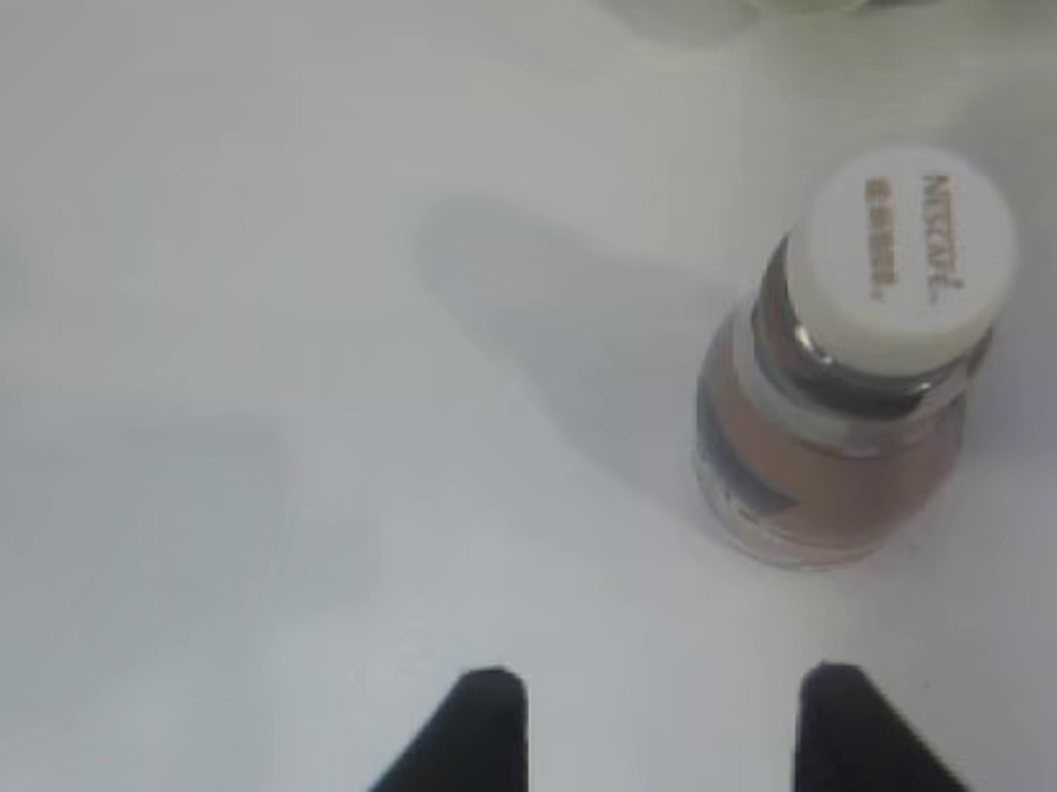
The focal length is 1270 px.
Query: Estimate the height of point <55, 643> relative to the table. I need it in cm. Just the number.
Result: 0.0
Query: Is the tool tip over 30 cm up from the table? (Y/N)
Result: N
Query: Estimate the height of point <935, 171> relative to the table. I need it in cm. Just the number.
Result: 16.5
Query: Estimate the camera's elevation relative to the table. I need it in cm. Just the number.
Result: 33.5
